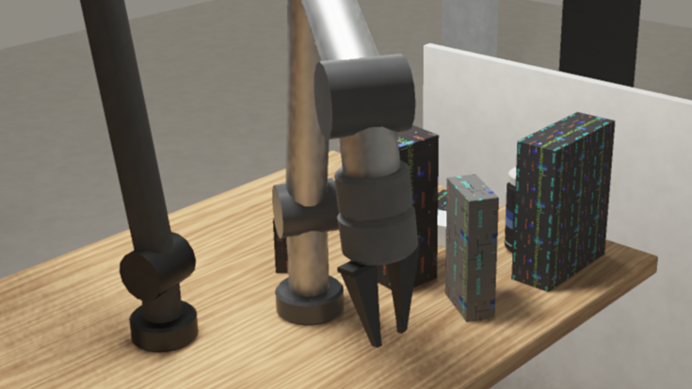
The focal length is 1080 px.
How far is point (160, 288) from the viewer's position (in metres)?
1.340

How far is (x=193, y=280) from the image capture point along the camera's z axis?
1566mm

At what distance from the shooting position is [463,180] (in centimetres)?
142.8

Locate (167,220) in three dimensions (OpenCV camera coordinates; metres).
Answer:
(-0.224, 0.033, 1.352)

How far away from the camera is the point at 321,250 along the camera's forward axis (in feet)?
4.659

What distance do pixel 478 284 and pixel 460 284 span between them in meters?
0.029

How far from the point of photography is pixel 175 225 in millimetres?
1742

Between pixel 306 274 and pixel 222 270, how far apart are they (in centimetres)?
21.0

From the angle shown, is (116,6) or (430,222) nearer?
(116,6)

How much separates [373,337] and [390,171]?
171mm

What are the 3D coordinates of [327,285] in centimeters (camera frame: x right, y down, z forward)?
(-2.5, 12.3, 145.0)

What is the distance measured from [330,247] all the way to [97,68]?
520 mm

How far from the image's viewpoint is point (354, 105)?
0.950 meters

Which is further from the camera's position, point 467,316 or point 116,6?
point 467,316

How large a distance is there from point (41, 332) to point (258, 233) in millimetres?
398

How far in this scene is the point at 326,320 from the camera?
143.8 centimetres

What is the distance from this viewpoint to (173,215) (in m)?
1.780

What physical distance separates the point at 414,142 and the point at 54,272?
0.578 metres

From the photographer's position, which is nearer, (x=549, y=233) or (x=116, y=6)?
(x=116, y=6)

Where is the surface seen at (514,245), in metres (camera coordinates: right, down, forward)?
(0.239, 0.072, 1.520)

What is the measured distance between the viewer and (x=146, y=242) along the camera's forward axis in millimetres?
1341
